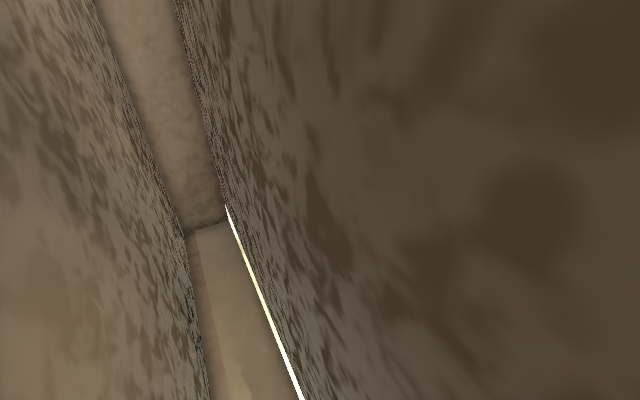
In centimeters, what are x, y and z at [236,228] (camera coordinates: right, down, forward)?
(-20.1, 6.8, 66.9)

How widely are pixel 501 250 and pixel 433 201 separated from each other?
1.8cm

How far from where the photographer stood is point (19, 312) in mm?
113

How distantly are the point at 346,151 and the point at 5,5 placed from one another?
0.248 metres

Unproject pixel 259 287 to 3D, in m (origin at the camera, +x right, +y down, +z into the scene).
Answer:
(-0.120, 0.174, 0.553)

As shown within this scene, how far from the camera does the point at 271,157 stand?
19.8 cm

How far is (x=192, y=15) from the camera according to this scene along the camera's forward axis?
0.357 meters

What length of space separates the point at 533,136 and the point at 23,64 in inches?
10.69

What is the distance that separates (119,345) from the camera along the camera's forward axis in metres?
0.192

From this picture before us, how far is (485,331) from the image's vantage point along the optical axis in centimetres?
6.6

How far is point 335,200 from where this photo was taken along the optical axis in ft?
0.399

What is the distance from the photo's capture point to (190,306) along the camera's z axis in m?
0.540

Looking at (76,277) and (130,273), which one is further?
(130,273)

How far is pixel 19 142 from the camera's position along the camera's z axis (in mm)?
148

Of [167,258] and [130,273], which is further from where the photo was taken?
[167,258]

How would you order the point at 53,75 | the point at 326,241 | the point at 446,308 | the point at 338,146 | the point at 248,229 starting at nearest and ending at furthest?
the point at 446,308
the point at 338,146
the point at 326,241
the point at 53,75
the point at 248,229

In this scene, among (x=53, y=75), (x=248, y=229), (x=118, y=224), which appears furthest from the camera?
(x=248, y=229)

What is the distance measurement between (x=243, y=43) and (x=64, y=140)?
151 mm

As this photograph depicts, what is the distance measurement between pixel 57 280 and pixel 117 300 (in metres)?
0.077

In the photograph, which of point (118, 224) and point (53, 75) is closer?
point (53, 75)

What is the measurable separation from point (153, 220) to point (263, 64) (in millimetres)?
377

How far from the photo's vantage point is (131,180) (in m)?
0.372

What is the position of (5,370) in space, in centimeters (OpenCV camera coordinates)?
(-11.2, 6.1, 9.9)
